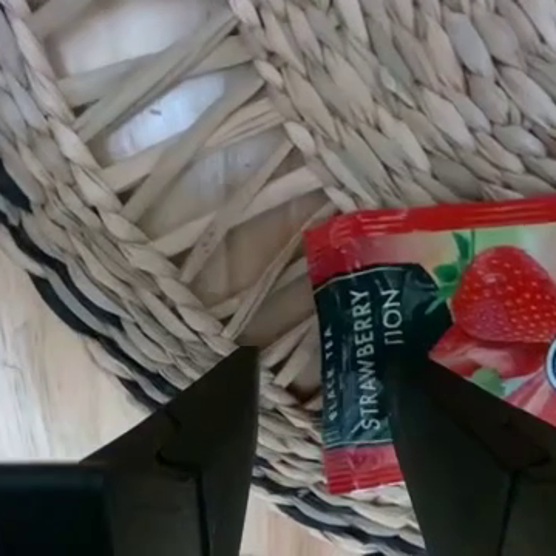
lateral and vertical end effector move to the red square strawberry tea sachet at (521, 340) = Right 4 centimetres; up 1 centimetre
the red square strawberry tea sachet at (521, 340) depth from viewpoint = 10 centimetres
